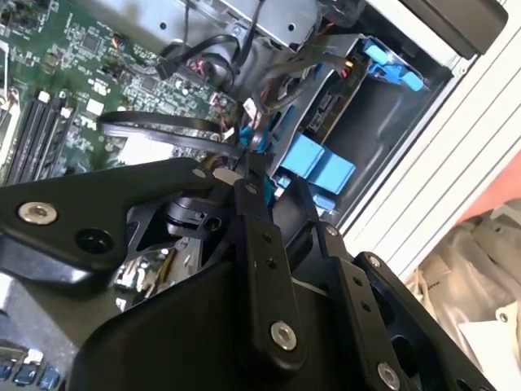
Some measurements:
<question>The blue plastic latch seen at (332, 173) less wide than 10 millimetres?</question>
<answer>No</answer>
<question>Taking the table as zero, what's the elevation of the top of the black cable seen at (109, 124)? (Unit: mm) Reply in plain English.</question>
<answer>Its top is 194 millimetres up.</answer>
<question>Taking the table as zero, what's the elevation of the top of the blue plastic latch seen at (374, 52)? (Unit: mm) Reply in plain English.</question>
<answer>Its top is 154 millimetres up.</answer>
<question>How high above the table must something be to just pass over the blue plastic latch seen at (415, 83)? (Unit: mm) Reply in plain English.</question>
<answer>Its top is 156 millimetres up.</answer>
